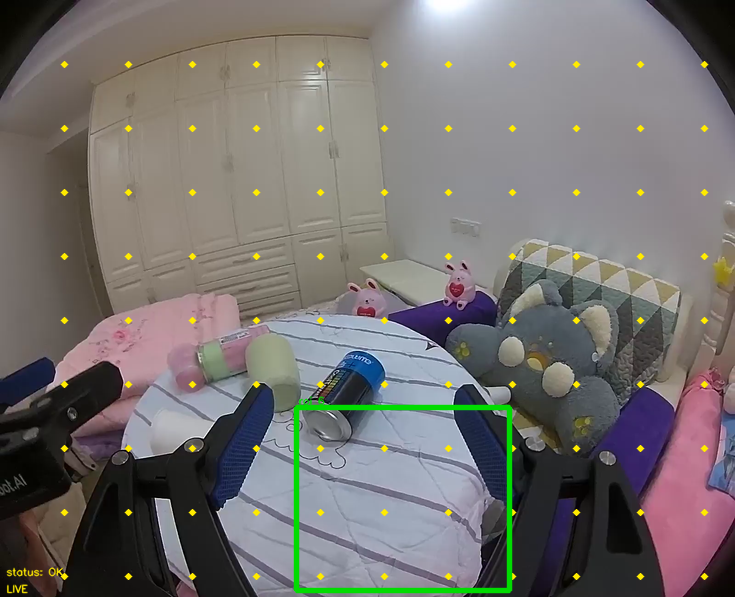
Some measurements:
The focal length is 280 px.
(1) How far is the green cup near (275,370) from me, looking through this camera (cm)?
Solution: 35.7
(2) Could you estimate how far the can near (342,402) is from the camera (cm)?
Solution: 29.9
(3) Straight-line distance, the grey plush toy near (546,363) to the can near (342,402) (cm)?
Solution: 62.2
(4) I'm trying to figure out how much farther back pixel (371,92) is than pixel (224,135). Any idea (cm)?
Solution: 24.1
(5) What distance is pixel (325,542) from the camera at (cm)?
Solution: 18.5
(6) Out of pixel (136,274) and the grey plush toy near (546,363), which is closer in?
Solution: grey plush toy near (546,363)
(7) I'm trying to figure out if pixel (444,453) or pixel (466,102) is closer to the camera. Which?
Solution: pixel (444,453)
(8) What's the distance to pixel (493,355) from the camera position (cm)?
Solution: 79.6
